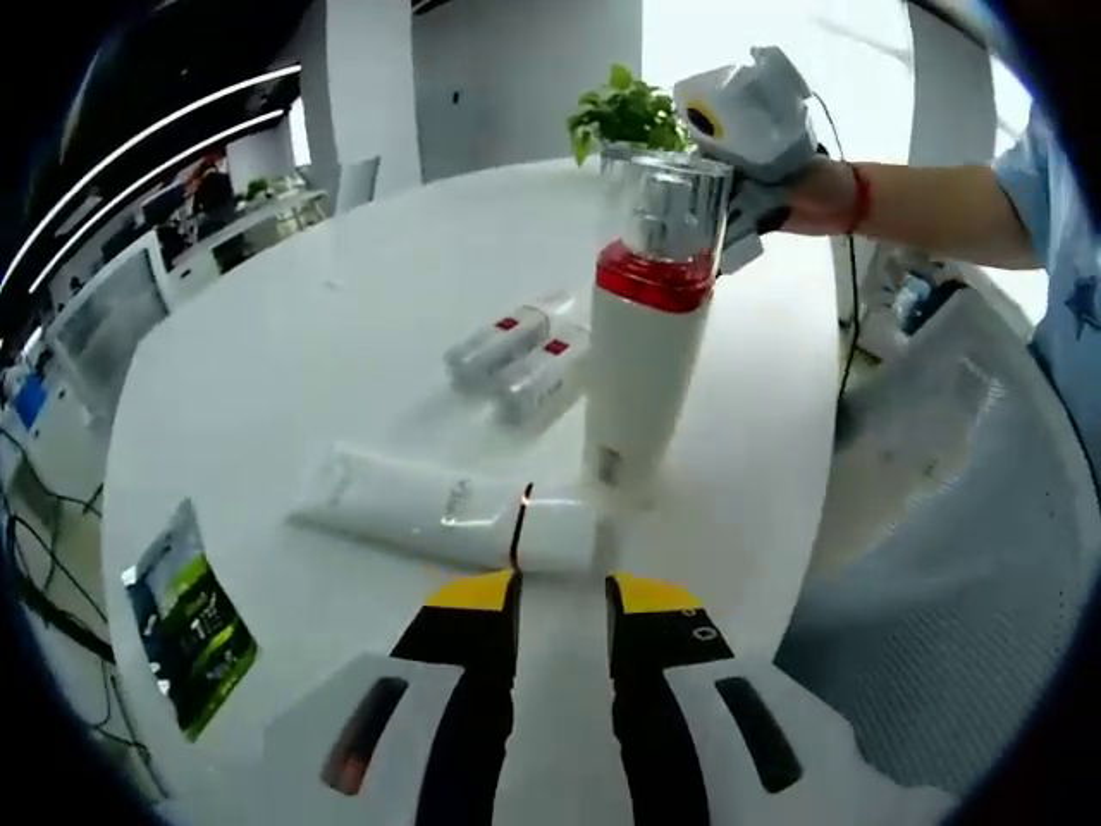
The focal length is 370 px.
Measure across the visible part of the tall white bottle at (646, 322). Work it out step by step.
Actual size ≈ 3.9 cm
Edges: (592, 312), (702, 334)
Size in the image = √((702 − 592)² + (334 − 312)²) = 112 px
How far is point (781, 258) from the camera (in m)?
0.494
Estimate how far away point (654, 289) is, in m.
0.106
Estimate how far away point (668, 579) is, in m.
0.161
